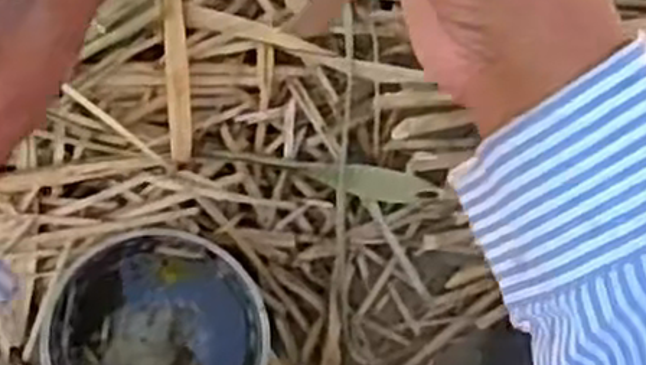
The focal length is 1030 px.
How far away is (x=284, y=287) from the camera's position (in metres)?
0.821

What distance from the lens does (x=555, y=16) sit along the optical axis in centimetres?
31.1

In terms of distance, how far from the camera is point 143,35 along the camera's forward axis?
809 millimetres

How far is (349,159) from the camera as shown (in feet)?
2.769

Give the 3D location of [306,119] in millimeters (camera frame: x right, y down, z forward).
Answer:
(-14, -50, 812)

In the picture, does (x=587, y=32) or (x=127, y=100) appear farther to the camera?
(x=127, y=100)

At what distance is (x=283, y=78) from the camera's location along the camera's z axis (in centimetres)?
81.5

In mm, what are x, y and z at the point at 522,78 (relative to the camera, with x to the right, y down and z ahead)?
(62, -32, 326)

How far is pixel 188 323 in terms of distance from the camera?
0.815 meters

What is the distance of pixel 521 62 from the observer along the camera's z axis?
12.67 inches

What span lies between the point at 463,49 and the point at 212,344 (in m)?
0.530

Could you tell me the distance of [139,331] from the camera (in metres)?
0.805

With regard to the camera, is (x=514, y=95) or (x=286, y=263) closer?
(x=514, y=95)

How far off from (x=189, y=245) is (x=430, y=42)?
475mm

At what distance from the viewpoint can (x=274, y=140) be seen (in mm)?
814

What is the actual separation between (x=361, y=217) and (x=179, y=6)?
0.218m

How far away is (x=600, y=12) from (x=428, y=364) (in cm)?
55.5

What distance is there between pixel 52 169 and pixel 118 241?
0.073m

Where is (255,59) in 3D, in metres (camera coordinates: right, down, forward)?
(-0.053, -0.096, 0.814)

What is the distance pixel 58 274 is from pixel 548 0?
1.769ft

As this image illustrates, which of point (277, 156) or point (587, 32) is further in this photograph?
point (277, 156)
